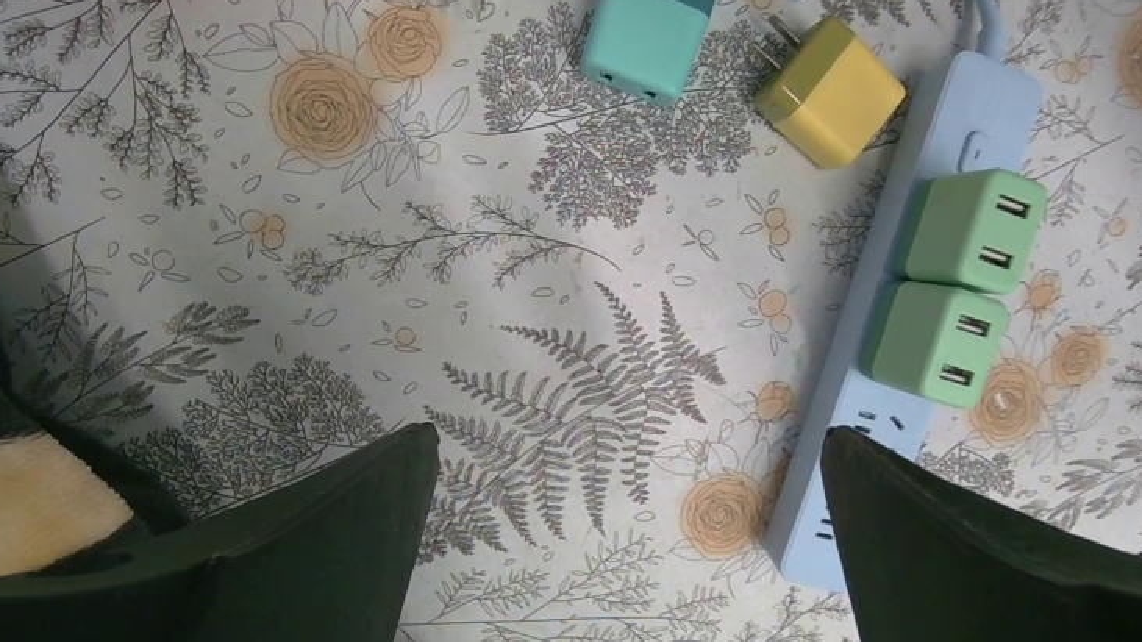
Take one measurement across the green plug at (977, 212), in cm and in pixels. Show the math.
Physical span ≈ 4.0 cm
Endpoints: (955, 284), (991, 170)
Span in the image = sqrt((991 - 955)^2 + (284 - 170)^2) = 120 px
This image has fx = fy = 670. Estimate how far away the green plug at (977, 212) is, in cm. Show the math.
Distance from the camera = focal length * physical span / span in the image = 670 * 4.0 / 120 = 22.3 cm
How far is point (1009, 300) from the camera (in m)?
0.313
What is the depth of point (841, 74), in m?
0.259
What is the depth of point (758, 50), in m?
0.279
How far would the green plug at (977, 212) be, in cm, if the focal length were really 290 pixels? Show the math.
Distance from the camera = focal length * physical span / span in the image = 290 * 4.0 / 120 = 9.7 cm
